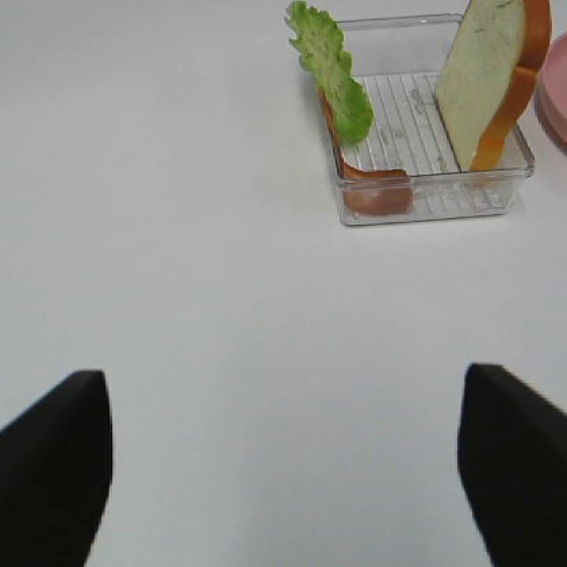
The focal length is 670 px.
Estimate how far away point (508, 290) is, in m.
0.438
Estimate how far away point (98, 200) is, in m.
0.490
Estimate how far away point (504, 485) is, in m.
0.101
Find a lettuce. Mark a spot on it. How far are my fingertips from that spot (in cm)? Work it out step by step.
Where the fingertips would meet: at (282, 413), depth ~ 12.1 cm
Lettuce: at (326, 58), depth ~ 50.2 cm
Ahead = object depth - fingertip depth = 50.2 - 12.1 = 38.1 cm
Right of the fingertips ~ 3.3 cm
Down from the fingertips ~ -16.6 cm
Distance = sqrt(ahead**2 + right**2 + down**2) = sqrt(38.1**2 + 3.3**2 + (-16.6)**2) = 41.7 cm
